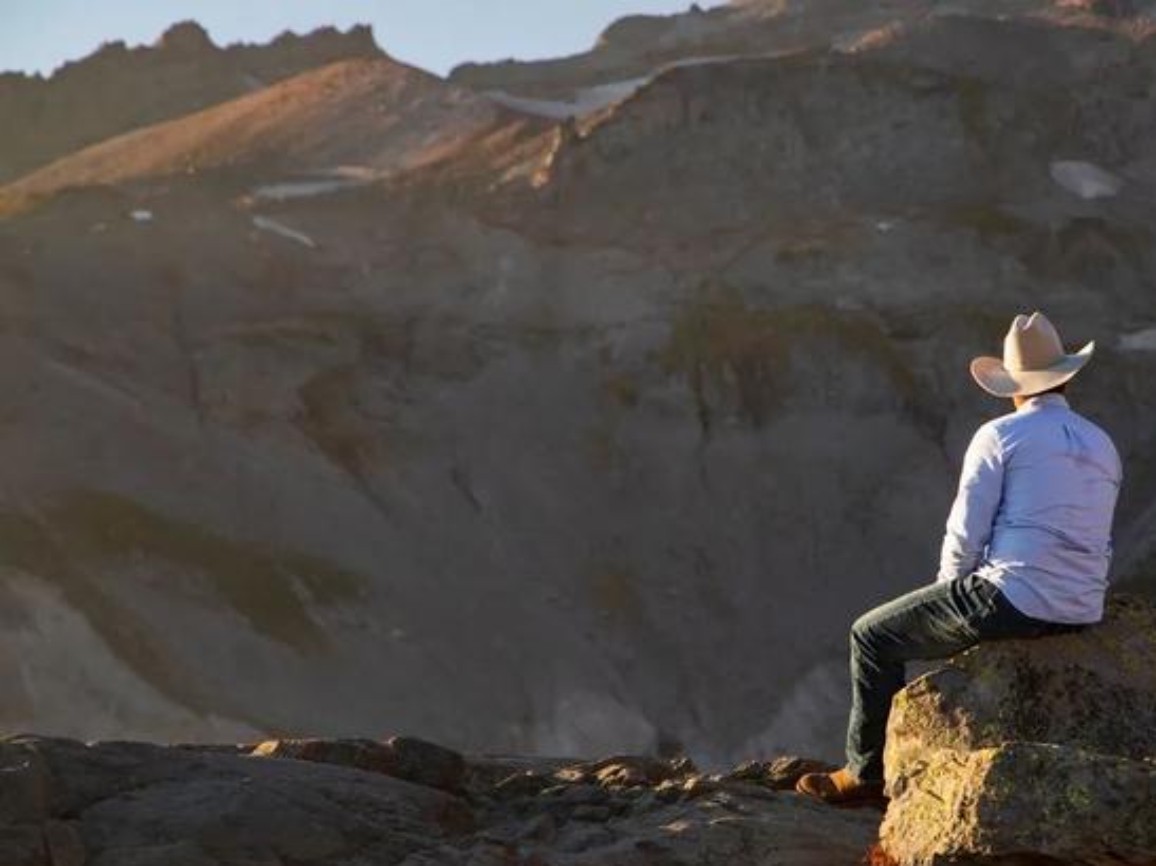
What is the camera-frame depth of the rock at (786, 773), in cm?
1503.4
